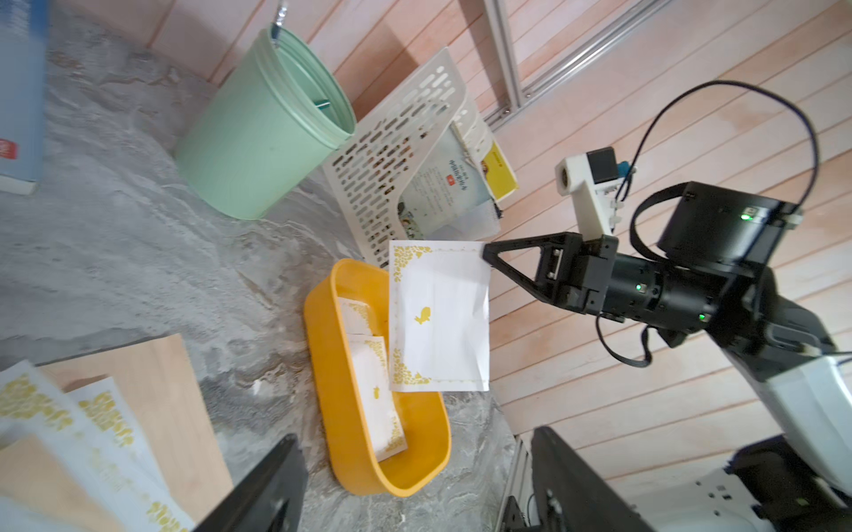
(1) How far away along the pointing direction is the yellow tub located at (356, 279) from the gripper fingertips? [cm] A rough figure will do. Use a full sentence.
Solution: The forward distance from the fingertips along the gripper's pointing direction to the yellow tub located at (356, 279) is 28 cm.
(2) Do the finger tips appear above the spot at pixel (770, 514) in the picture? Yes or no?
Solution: Yes.
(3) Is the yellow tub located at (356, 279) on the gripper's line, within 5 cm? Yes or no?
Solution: no
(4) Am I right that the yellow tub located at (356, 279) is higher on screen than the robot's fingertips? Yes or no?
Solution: Yes.
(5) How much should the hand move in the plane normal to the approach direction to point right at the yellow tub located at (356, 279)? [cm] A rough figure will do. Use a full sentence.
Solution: In the end effector's frame, pointing the fingers straight at the yellow tub located at (356, 279) calls for a shift of 8 cm to the left and 10 cm down.
